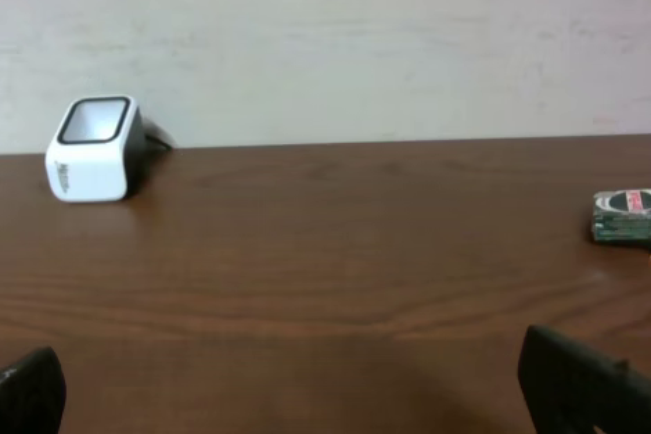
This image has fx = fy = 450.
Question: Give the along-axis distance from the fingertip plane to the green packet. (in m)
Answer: 0.264

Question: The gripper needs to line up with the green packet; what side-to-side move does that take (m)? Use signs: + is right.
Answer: +0.294

